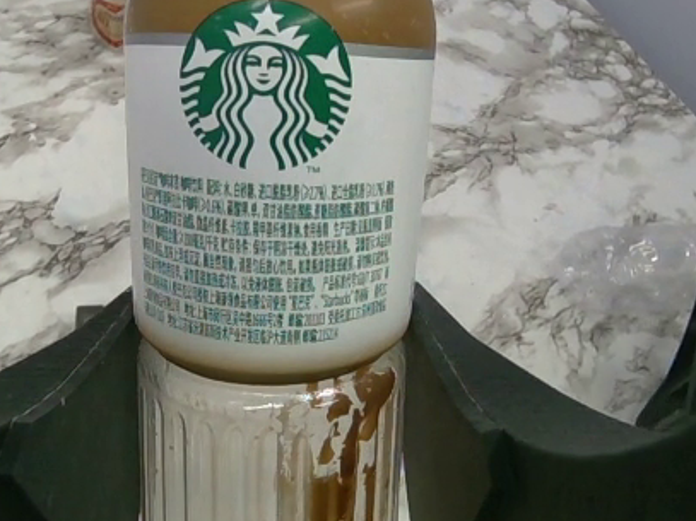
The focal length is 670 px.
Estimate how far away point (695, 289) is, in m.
0.552
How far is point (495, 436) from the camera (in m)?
0.070
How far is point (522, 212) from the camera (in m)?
0.538
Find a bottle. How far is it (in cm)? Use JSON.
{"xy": [281, 28], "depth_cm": 9.0}
